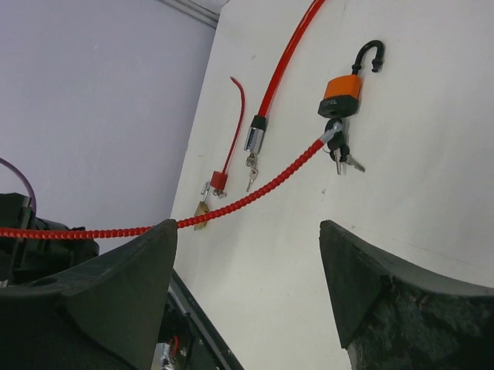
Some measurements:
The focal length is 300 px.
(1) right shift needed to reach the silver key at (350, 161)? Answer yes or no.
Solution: Yes
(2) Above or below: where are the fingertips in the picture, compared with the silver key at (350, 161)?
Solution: The fingertips appear below the silver key at (350, 161) in the picture.
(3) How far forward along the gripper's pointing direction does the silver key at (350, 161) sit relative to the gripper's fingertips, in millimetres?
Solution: Around 149 millimetres forward.
